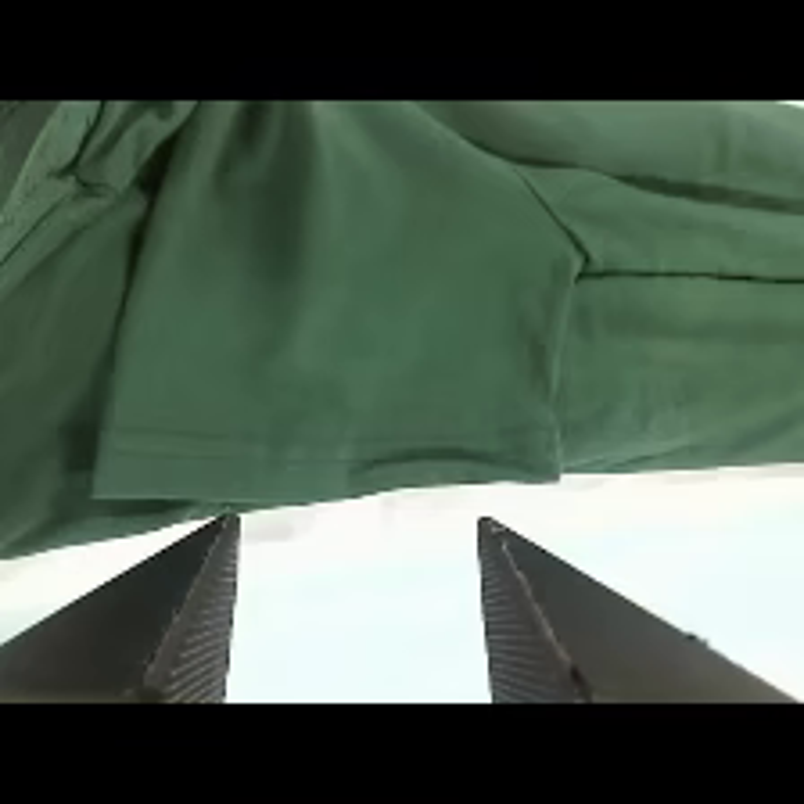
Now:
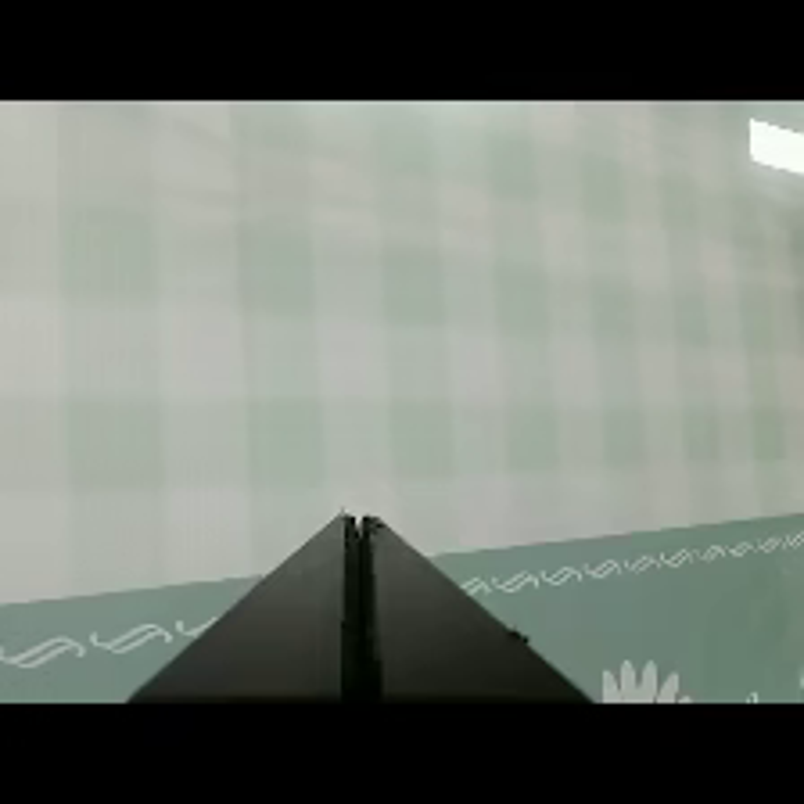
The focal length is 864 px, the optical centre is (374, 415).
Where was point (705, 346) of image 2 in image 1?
out of view
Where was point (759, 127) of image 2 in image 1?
out of view
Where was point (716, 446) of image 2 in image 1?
out of view
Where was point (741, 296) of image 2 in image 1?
out of view
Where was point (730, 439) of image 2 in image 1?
out of view
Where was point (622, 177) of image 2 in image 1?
out of view
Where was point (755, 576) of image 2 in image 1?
out of view
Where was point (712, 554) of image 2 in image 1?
out of view
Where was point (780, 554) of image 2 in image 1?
out of view
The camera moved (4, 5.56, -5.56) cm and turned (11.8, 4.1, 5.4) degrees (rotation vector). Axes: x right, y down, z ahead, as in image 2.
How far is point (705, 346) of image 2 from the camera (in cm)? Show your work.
In image 1: out of view, so can't triangulate
Estimated depth ≈ 57.2 cm
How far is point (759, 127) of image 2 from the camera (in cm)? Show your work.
In image 1: out of view, so can't triangulate
Estimated depth ≈ 63.6 cm
